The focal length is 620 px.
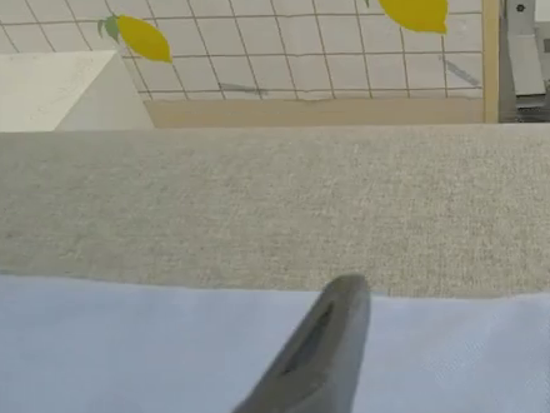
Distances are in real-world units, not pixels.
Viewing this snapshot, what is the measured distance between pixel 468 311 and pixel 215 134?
0.169 m

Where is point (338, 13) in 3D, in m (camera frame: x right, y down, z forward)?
(0.075, -0.228, 0.751)

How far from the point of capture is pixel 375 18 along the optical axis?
741mm

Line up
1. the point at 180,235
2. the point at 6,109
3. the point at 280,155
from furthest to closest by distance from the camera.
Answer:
the point at 6,109 > the point at 280,155 > the point at 180,235

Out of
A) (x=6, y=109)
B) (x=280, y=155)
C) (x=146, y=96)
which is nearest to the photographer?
(x=280, y=155)

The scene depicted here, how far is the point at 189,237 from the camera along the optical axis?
0.787 ft

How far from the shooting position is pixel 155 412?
0.595 ft

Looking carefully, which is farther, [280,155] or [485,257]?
[280,155]

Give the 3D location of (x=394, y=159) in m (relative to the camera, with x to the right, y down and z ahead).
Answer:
(0.049, -0.020, 0.259)

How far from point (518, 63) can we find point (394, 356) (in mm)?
719

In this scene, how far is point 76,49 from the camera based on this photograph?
2.926ft

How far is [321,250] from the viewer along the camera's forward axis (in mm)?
217

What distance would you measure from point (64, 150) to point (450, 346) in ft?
0.692

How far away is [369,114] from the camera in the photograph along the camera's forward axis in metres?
0.836

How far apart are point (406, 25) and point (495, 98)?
0.479 ft

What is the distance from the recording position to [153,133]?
326mm

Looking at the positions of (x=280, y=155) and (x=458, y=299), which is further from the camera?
(x=280, y=155)

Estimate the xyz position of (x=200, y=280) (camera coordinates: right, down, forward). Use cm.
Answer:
(-2.3, 2.5, 21.9)

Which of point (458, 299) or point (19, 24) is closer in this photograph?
point (458, 299)

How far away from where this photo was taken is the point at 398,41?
29.63 inches

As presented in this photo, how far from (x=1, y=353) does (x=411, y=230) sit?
0.131m

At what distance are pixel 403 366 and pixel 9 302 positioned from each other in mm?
131

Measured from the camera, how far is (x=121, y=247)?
0.243m
